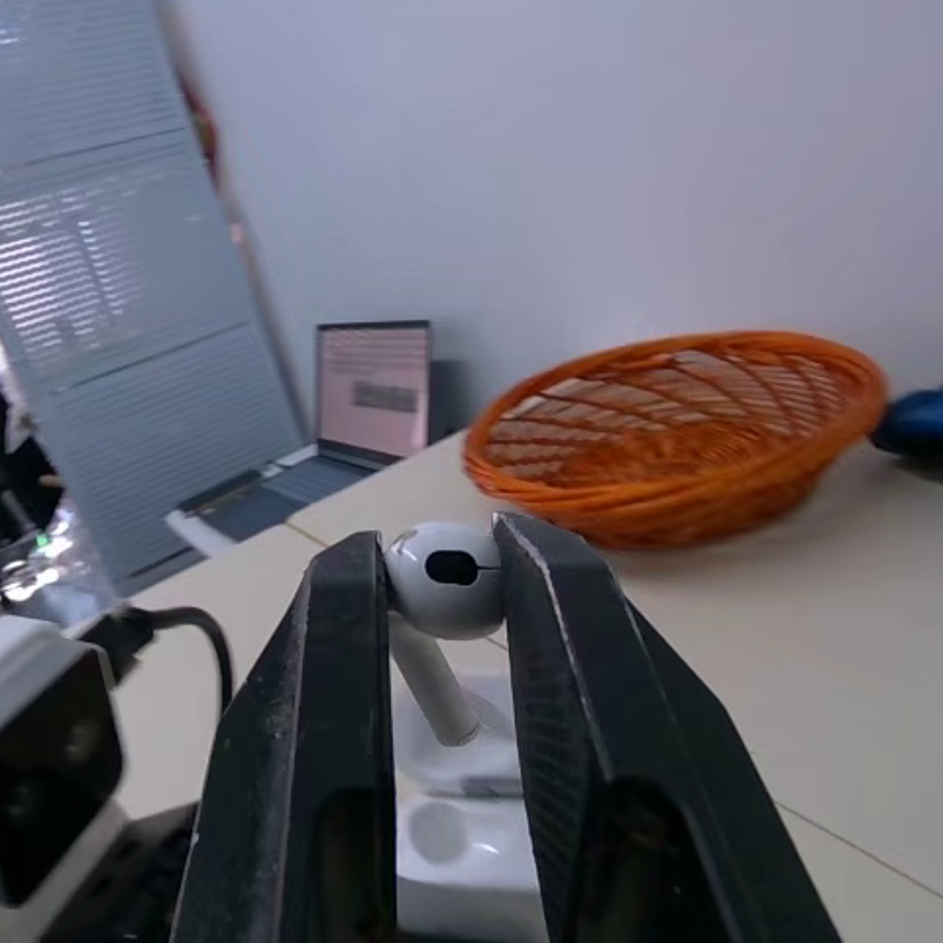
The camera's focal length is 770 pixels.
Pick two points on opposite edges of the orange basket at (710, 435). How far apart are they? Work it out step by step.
Physical size ≈ 25.6 cm
Edge pixels: (471, 477), (883, 405)
Size in the image = sqrt((883 - 471)^2 + (477 - 405)^2) = 418 px
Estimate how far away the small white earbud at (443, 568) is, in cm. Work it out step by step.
Physical size ≈ 1.5 cm
Edge pixels: (443, 523), (443, 637)
Size in the image = 637 - 523 = 114 px
Distance from the camera = focal length * physical size / size in the image = 770 * 1.5 / 114 = 10.1 cm
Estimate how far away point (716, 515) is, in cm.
47.5
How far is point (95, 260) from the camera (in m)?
1.371
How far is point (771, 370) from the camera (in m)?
0.587
